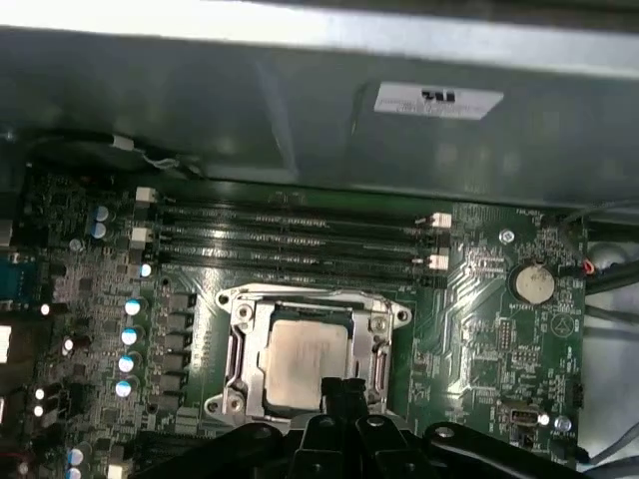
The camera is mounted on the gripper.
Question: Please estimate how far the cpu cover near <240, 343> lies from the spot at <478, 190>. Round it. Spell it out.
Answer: Fourteen centimetres.

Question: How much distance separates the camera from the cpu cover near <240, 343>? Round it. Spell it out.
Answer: Twenty centimetres.

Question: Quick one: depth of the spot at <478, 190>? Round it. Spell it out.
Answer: Nineteen centimetres.

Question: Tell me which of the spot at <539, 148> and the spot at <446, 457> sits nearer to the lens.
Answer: The spot at <446, 457>.

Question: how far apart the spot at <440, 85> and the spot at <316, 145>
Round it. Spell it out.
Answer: Six centimetres.

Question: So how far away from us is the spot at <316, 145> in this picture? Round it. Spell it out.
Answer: Fifteen centimetres.

